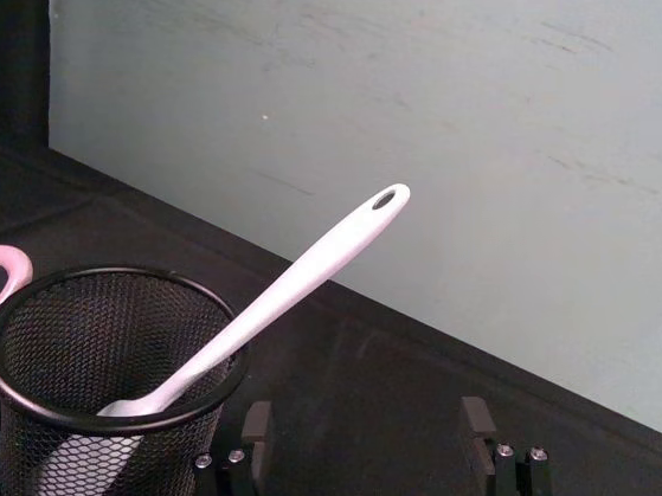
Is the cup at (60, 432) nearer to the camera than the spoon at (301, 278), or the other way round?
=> The cup is in front.
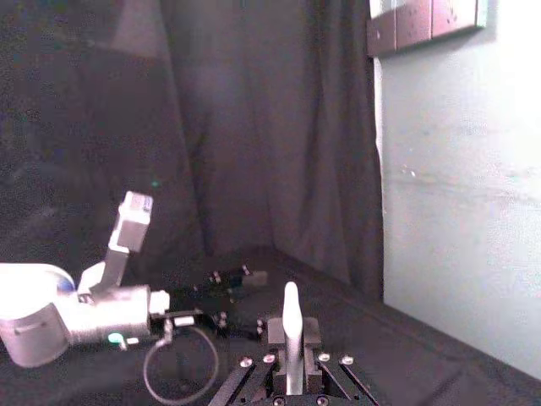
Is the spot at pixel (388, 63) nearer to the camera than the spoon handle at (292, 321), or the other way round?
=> The spoon handle at (292, 321) is in front.
